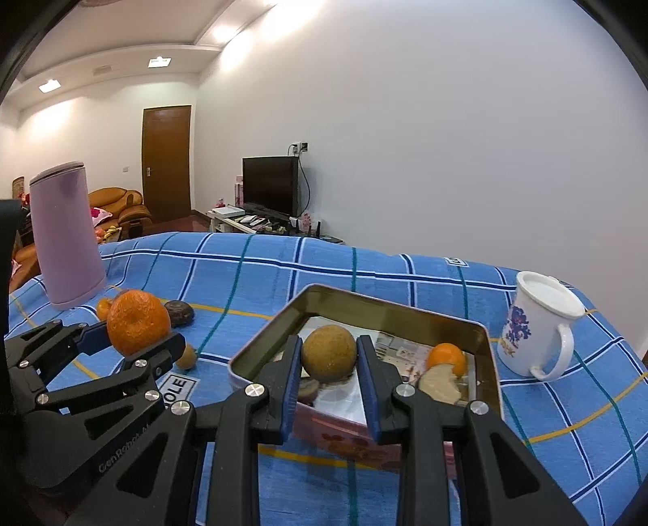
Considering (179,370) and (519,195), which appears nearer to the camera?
(179,370)

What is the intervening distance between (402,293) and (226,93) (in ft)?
11.12

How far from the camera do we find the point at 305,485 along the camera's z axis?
0.398 feet

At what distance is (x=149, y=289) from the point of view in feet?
1.00

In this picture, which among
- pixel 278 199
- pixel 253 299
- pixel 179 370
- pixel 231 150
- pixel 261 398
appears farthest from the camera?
pixel 231 150

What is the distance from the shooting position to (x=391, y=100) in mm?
1096

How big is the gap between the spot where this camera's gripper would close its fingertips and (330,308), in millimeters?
154

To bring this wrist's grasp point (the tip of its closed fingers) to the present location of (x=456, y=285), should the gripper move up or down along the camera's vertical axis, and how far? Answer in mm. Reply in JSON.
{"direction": "up", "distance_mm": 27}

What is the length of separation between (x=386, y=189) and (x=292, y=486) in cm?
140.2

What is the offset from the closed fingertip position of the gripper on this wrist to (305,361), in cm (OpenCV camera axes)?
(-1.1, 0.1, -2.1)

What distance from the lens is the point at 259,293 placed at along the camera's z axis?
31.3cm

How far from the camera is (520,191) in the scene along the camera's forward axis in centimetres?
80.1

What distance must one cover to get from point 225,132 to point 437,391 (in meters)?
3.29

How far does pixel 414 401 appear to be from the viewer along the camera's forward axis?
0.07 metres

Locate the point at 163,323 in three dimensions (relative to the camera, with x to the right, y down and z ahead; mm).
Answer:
(-104, 28, 132)

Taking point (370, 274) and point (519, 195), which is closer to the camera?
point (370, 274)

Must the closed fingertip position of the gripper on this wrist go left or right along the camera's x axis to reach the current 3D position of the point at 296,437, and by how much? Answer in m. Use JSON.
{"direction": "left", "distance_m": 0.024}

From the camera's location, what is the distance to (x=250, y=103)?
6.597 ft

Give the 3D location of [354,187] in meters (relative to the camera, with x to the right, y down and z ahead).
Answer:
(0.171, -0.566, 1.466)

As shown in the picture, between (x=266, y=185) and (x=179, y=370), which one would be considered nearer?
(x=179, y=370)

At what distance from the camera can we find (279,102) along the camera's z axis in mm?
1714

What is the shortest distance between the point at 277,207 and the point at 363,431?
74.45 inches

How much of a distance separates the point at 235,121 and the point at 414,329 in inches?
116.30

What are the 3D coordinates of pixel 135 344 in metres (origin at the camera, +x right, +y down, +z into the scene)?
(-0.114, 0.039, 0.112)

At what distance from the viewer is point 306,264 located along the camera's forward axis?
1.083 ft

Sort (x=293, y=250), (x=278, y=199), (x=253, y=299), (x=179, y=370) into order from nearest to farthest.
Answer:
(x=179, y=370), (x=253, y=299), (x=293, y=250), (x=278, y=199)

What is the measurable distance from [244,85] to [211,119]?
3.491ft
